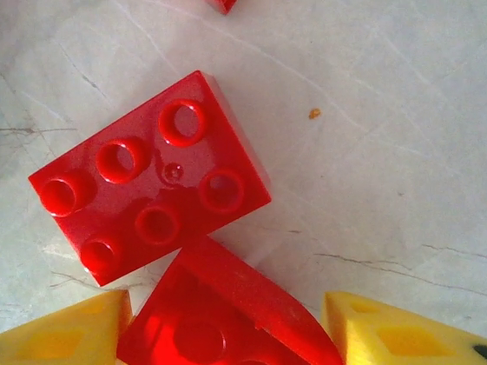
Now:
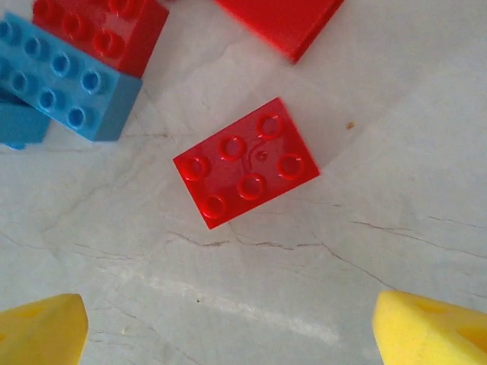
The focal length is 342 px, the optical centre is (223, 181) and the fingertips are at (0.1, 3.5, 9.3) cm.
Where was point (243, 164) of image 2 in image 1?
[143, 187]
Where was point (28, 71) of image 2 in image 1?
out of view
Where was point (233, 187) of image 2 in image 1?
[130, 225]
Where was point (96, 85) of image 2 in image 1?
out of view
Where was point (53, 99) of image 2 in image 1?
out of view
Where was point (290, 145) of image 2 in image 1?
[220, 153]
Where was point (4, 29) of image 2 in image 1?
out of view
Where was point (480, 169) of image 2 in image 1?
out of view
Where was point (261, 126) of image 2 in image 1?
[171, 122]
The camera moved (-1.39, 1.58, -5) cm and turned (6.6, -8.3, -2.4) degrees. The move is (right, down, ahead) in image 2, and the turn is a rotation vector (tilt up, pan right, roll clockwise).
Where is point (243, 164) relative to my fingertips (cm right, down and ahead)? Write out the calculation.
In image 1: (143, 187)
Lens distortion: small
Corrected for the turn = (143, 187) rotated by (-6.6, 8.3, 2.4) degrees = (192, 224)
Disparity in y = 224 - 164 = 60 px
Pixels from centre = 224 - 181 = 43 px
Depth = (focal length × move down - pixels from centre × move ahead) / disparity = (342 × 1.58 - 43 × (-5)) / 60 = (540.36 - (-215)) / 60 = 755.36 / 60 = 12.6 cm
Right of the camera = (x - centre x) × depth / focal length = (243 - 223) × 12.6 / 342 = 0.7 cm
Down from the camera = (y - centre y) × depth / focal length = (164 - 181) × 12.6 / 342 = -0.6 cm
From the fingertips = (right, down, depth) - fingertips = (0.7, -0.6, 12.6) - (0.1, 3.5, 9.3) = (0.6, -4.1, 3.3) cm
Would closing now pinch that exact spot? no
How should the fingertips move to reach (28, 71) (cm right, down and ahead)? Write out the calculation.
In image 1: out of view, so can't triangulate
Estimated depth ≈ 14.6 cm
Right of the camera = (x - centre x) × depth / focal length = (28 - 223) × 14.6 / 342 = -8.3 cm
Down from the camera = (y - centre y) × depth / focal length = (71 - 181) × 14.6 / 342 = -4.7 cm
From the fingertips = (right, down, depth) - fingertips = (-8.3, -4.7, 14.6) - (0.1, 3.5, 9.3) = (-8.4, -8.2, 5.3) cm
Would closing now pinch that exact spot? no
